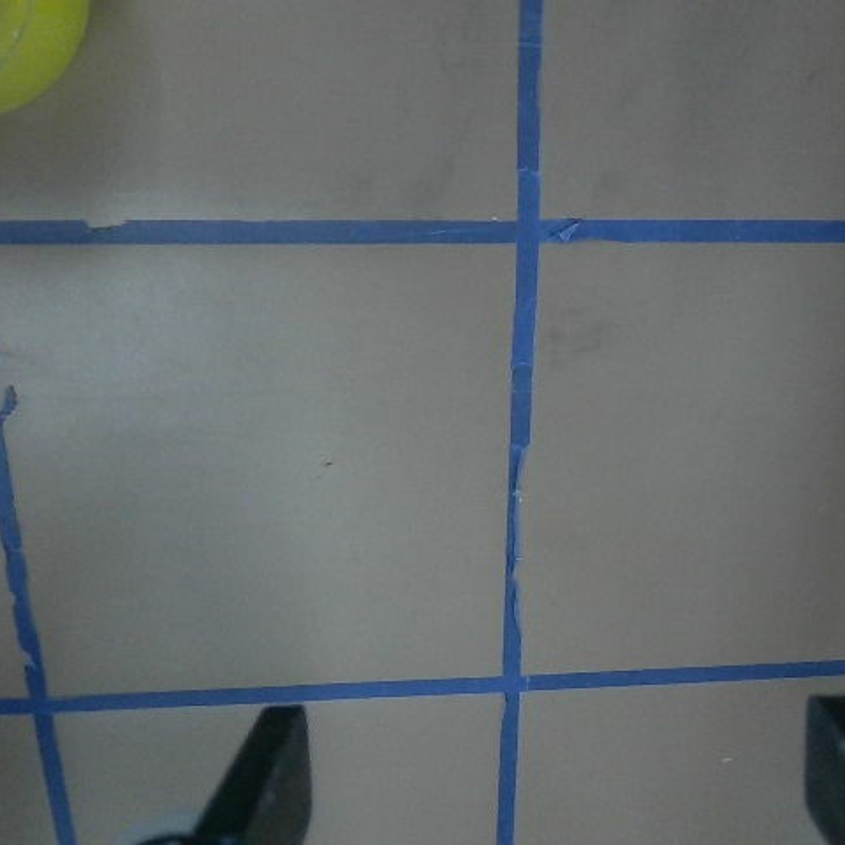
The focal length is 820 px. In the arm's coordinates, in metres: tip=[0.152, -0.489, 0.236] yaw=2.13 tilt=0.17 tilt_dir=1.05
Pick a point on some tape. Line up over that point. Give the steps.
Tape: at (7, 51)
Where the gripper would land: (477, 419)
Error right in the image: about -0.164 m
Error up in the image: about 0.156 m
Image right, in the arm's axes = (cos(yaw), sin(yaw)) = (cos(2.13), sin(2.13)) = (-0.531, 0.848)
Image up, in the arm's axes = (-sin(yaw), cos(yaw)) = (-0.848, -0.531)
Move = error right * image right + error up * image up = -0.164 * (-0.531, 0.848) + 0.156 * (-0.848, -0.531) = (-0.045, -0.222) m
Target = tip + move = (0.152, -0.489) + (-0.045, -0.222) = (0.107, -0.711) m
Length of the move = sqrt((-0.045)^2 + (-0.222)^2) = 0.227 m
Lined up before moving (within 0.02 m)? 0.227 >= 0.02, so no
